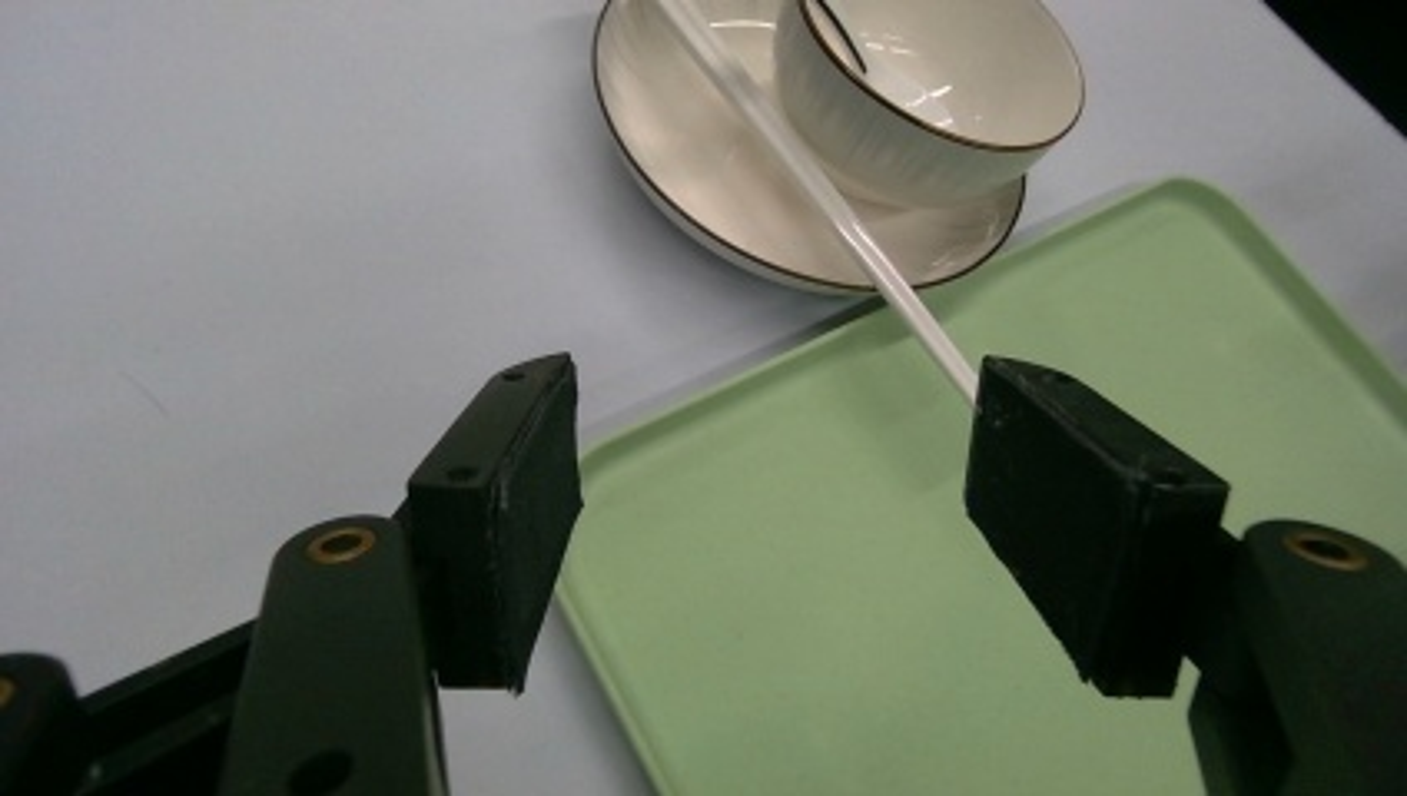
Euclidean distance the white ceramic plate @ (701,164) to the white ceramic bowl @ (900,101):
3.3 in.
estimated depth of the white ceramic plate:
11.3 in.
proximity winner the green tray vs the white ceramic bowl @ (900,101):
The green tray.
